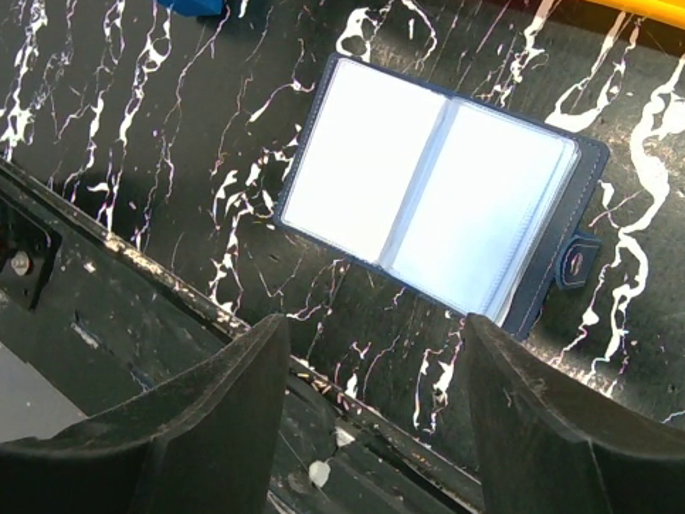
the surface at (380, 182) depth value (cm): 29.6
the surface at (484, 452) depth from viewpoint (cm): 11.9
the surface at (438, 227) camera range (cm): 28.0
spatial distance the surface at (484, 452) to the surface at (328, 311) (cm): 21.1
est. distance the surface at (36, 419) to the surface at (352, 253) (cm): 33.0
